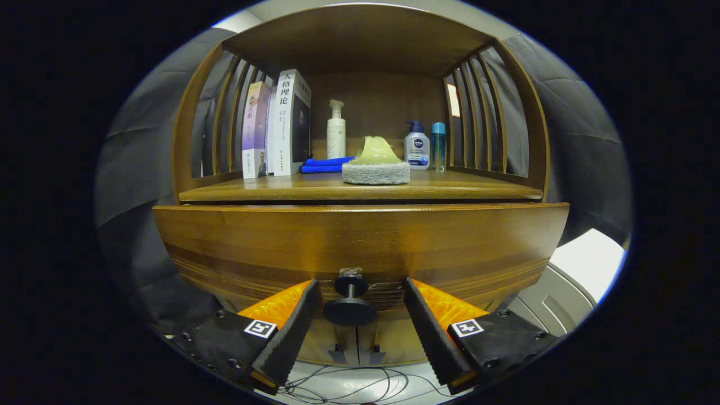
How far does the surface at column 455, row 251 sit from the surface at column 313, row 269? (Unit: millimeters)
120 millimeters
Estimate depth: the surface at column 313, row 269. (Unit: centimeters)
14.0 centimeters
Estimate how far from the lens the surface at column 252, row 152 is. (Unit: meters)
0.286 meters
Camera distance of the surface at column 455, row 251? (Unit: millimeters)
135 millimeters
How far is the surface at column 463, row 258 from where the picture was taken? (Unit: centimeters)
13.7 centimeters
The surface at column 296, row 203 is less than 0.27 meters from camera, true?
yes
